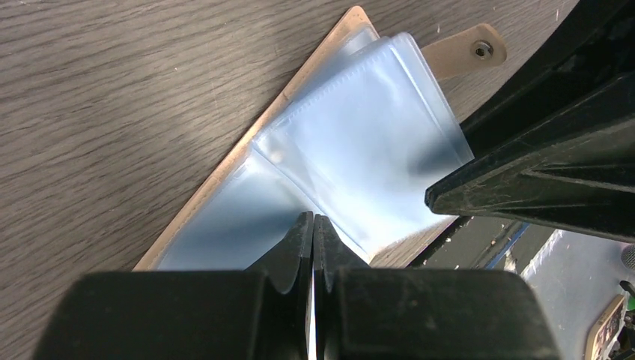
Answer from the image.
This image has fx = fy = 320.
Q: What is the depth value of the spot at x=492, y=161, in centimetres? Round it.
A: 12 cm.
Q: Camera-wise, the spot at x=76, y=259 or the spot at x=454, y=64, which is closer?
A: The spot at x=76, y=259.
Q: Need the closer of the spot at x=132, y=77 and the spot at x=458, y=59 to the camera.
A: The spot at x=132, y=77.
Q: Quick one: depth of the spot at x=293, y=208, in centimetres? Round it.
A: 15 cm.
Q: Give me the depth of the spot at x=312, y=196. (in centimetres) Round it.
A: 15 cm.
